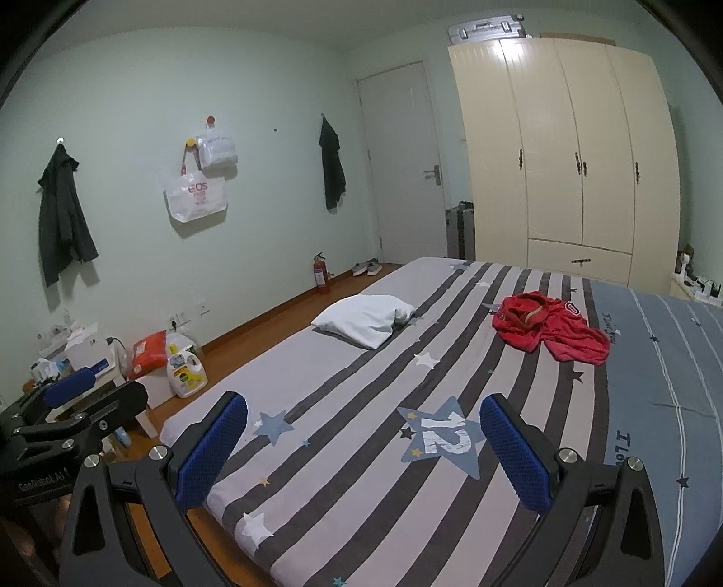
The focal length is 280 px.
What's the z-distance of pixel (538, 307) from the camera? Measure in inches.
29.3

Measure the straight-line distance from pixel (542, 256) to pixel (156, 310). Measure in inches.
101.9

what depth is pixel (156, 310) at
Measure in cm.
147.1

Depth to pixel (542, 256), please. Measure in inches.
62.8

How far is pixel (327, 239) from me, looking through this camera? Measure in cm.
258.8

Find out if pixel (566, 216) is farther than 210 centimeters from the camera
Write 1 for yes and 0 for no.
0

